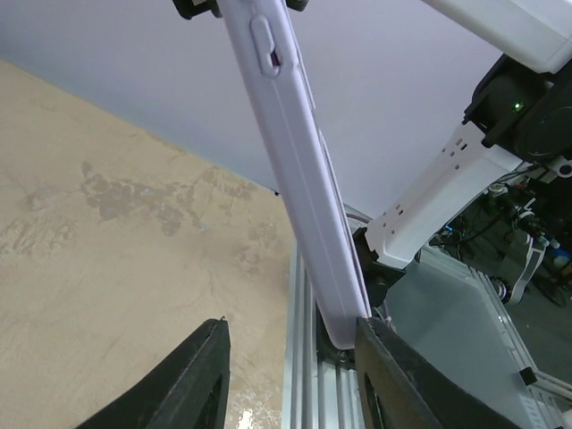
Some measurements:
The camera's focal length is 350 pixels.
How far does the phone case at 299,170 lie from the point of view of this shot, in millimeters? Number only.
77
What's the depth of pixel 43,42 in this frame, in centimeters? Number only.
63.0
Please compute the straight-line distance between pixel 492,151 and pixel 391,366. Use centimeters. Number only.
35.6
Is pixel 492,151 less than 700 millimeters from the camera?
yes
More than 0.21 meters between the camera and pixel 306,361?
yes
